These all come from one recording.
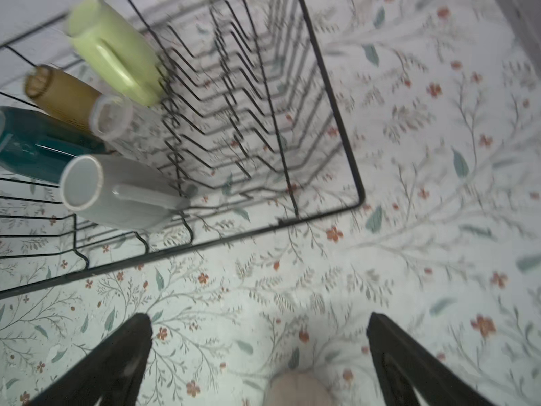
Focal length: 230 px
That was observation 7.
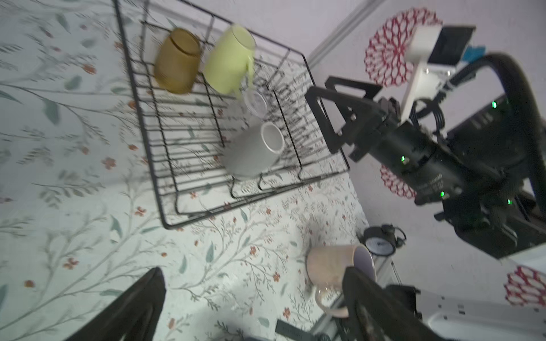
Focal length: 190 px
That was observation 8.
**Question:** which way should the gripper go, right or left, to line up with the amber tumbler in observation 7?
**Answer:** left

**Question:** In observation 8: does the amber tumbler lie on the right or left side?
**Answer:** left

